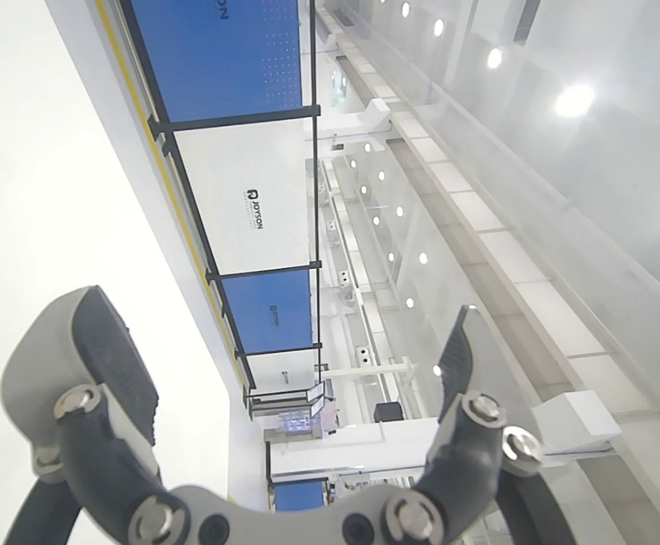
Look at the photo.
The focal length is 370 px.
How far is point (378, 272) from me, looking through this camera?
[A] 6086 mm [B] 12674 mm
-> A
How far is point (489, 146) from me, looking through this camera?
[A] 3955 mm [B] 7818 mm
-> A
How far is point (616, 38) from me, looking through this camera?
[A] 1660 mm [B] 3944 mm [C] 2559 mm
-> C
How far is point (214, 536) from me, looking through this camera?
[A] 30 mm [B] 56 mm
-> B
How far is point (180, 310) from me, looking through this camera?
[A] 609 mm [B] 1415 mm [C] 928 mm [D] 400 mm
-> A
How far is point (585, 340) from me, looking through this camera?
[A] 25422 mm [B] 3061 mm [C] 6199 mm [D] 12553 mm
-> B
